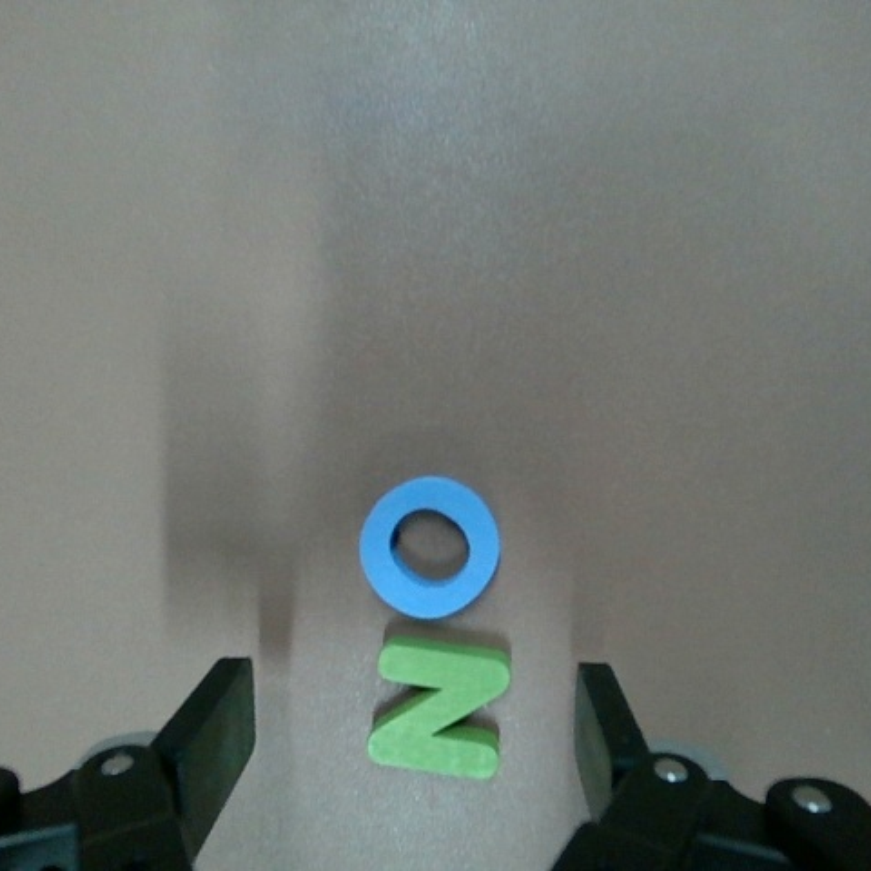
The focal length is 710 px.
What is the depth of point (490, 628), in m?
0.173
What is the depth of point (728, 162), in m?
0.166
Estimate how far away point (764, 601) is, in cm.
17.0
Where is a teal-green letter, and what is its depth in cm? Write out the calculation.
Position in the image: (418, 735)
Opposite edges: (431, 771), (448, 643)
Apparent span = sqrt((448 - 431)^2 + (771 - 643)^2) = 129 px
Physical span ≈ 3.1 cm
Depth = focal length * physical span / apparent span = 710 * 3.1 / 129 = 17.1 cm
